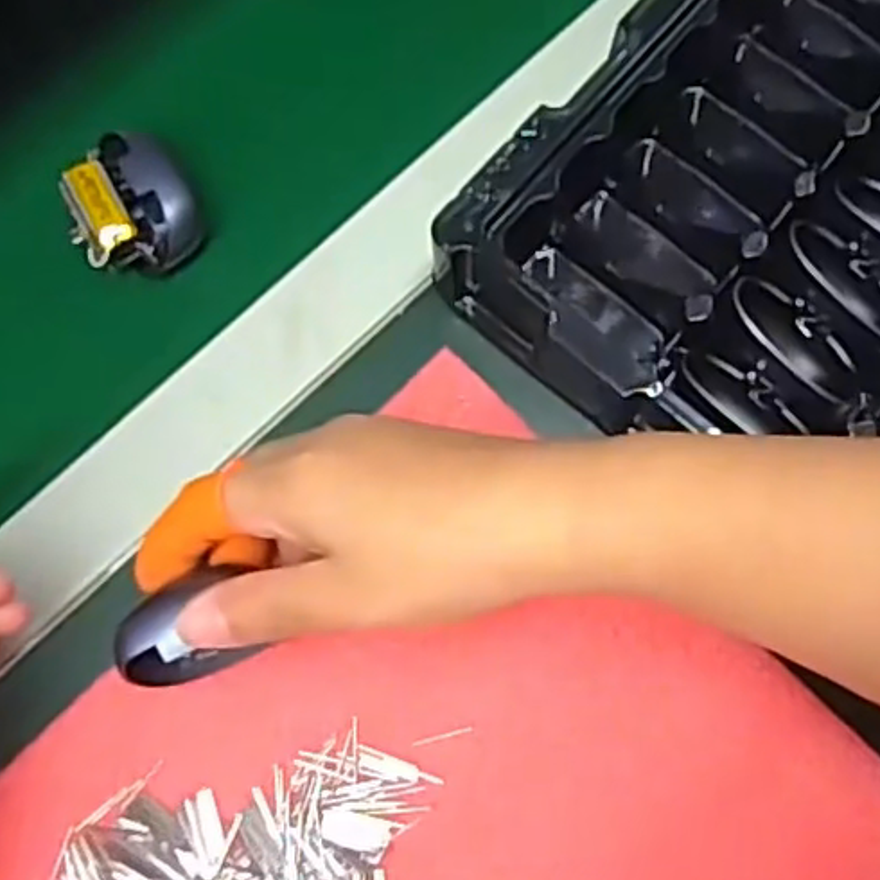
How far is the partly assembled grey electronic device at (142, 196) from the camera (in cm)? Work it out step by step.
Opposite edges: (64, 204), (200, 205)
Actual span ≈ 5.2 cm
Span in the image = sqrt((200 - 64)^2 + (205 - 204)^2) = 136 px
Focal length ≈ 1020 px
Distance = focal length * actual span / span in the image = 1020 * 5.2 / 136 = 39.0 cm
